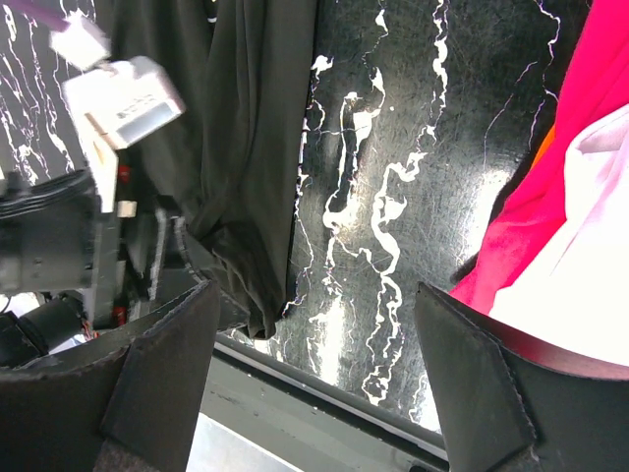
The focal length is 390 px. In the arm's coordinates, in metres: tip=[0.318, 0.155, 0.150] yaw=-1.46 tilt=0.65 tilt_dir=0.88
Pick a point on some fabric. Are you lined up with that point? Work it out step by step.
Fabric: at (595, 88)
Going straight down, the gripper lands at: (412, 194)
Gap right in the image ≈ 0.085 m
Gap up in the image ≈ 0.070 m
Image right, in the arm's axes = (cos(yaw), sin(yaw)) = (cos(-1.46), sin(-1.46)) = (0.111, -0.994)
Image up, in the arm's axes = (-sin(yaw), cos(yaw)) = (0.994, 0.111)
Move = gap right × image right + gap up × image up = 0.085 × (0.111, -0.994) + 0.070 × (0.994, 0.111) = (0.079, -0.077) m
Goal = tip + move = (0.318, 0.155) + (0.079, -0.077) = (0.397, 0.078) m
Length of the move = √(0.079² + (-0.077)²) = 0.110 m
Lined up (within 0.02 m)? 0.110 ≥ 0.02, so no
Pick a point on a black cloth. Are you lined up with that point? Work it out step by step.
Black cloth: at (234, 56)
Going straight down, the gripper lands at: (412, 194)
Gap right in the image ≈ -0.130 m
Gap up in the image ≈ 0.087 m
Image right, in the arm's axes = (cos(yaw), sin(yaw)) = (cos(-1.46), sin(-1.46)) = (0.111, -0.994)
Image up, in the arm's axes = (-sin(yaw), cos(yaw)) = (0.994, 0.111)
Move = gap right × image right + gap up × image up = -0.130 × (0.111, -0.994) + 0.087 × (0.994, 0.111) = (0.072, 0.139) m
Goal = tip + move = (0.318, 0.155) + (0.072, 0.139) = (0.390, 0.294) m
Length of the move = √(0.072² + 0.139²) = 0.157 m
Lined up (within 0.02 m)? 0.157 ≥ 0.02, so no
